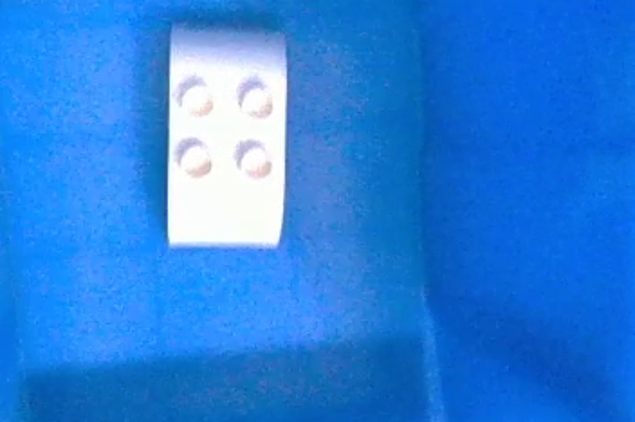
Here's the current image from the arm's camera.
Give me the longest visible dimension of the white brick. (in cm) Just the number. 6.1
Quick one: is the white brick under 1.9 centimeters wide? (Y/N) N.
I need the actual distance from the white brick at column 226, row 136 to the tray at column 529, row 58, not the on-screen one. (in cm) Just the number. 8.0
